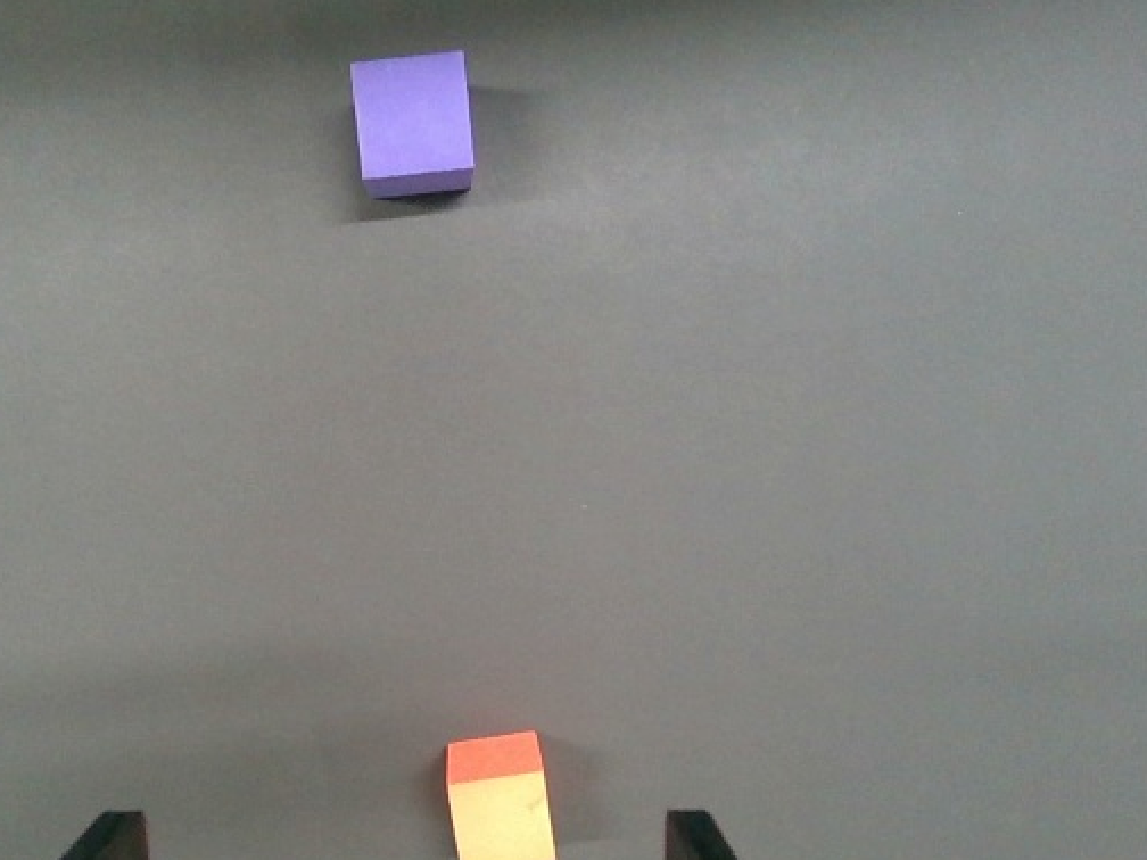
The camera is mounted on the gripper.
depth from camera for the purple block located at (413, 117)
In m, please.

In this image, the depth of the purple block located at (413, 117) is roughly 0.472 metres.

How wide is the purple block located at (413, 117) from the gripper's point of view? In m, please.

The real-world width of the purple block located at (413, 117) is close to 0.060 metres.

